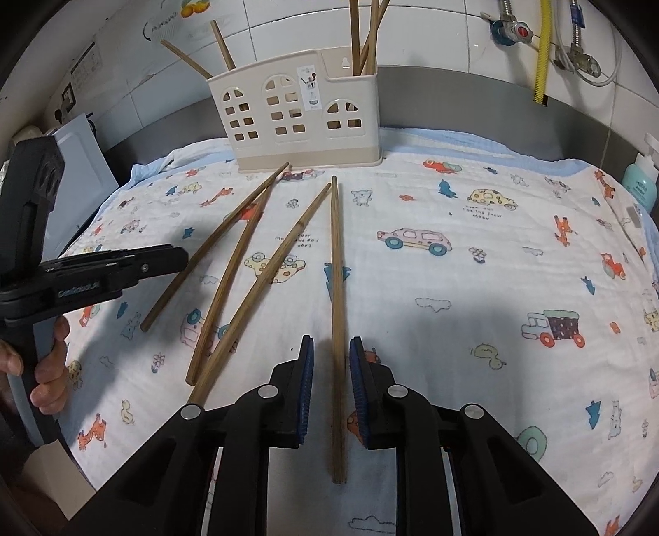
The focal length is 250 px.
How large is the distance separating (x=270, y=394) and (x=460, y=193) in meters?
0.234

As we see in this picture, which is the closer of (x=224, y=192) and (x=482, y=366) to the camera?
(x=482, y=366)

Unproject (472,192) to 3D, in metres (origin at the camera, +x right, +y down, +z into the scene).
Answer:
(0.143, -0.087, 0.213)

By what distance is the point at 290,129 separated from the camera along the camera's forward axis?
0.808ft

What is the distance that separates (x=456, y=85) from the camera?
0.809 ft

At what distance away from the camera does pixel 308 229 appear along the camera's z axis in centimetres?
20.2

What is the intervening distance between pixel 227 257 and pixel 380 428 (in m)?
0.178

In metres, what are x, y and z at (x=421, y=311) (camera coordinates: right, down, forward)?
(0.055, 0.018, 0.142)

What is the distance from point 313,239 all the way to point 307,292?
5.0cm

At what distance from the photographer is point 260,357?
13.7 centimetres

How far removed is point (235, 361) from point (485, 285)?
166mm

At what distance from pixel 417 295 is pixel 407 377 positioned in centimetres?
5.3

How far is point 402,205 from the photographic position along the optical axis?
0.209m

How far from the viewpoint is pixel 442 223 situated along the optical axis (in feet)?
0.618

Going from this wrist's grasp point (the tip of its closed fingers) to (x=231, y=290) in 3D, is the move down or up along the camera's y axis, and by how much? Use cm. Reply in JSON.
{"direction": "up", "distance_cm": 2.9}

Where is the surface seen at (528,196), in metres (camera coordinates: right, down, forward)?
(0.217, -0.092, 0.201)

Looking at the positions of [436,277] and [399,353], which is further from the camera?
[436,277]

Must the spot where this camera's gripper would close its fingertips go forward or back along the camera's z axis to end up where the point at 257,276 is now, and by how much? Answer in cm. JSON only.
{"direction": "forward", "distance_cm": 4.9}

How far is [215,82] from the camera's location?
205 mm

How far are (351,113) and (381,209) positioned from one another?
0.116 meters

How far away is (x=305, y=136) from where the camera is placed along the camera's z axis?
0.250m

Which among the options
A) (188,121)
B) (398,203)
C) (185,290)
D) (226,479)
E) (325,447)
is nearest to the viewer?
(226,479)

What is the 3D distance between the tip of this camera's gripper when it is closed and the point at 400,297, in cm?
5.4

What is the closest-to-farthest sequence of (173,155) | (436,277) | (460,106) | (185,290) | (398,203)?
1. (436,277)
2. (185,290)
3. (398,203)
4. (460,106)
5. (173,155)

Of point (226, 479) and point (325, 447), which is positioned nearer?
point (226, 479)

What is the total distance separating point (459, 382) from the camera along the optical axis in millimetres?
112

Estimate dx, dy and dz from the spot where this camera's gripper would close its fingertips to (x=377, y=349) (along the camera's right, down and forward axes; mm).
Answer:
(25, 1, 3)
